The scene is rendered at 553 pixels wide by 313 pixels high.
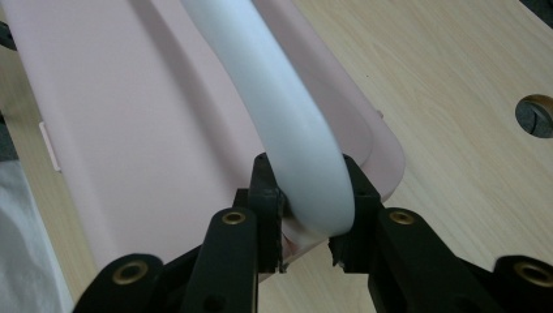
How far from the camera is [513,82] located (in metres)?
0.31

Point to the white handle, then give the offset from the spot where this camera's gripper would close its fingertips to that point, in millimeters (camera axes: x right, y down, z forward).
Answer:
(287, 111), offset (-6, -17, -45)

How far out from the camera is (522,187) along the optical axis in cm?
28.1

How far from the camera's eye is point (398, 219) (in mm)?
72

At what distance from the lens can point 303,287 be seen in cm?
27.5

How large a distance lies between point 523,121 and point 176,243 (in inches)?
14.34

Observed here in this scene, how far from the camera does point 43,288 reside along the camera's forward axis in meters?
0.33

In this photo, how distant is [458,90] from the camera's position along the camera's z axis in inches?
12.24

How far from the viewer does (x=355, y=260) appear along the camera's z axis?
7.9 centimetres

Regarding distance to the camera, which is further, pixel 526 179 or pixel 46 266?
pixel 46 266

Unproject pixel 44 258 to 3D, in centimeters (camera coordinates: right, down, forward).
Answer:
(-27.8, 12.4, 33.8)

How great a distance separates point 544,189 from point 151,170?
356mm

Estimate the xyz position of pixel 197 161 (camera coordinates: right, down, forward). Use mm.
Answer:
(-34, 2, 121)

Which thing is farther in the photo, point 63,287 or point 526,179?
point 63,287

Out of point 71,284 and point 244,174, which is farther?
point 71,284

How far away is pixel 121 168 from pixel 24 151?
1.074 ft

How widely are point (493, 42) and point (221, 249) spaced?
0.40 meters

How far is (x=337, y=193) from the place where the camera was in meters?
0.07
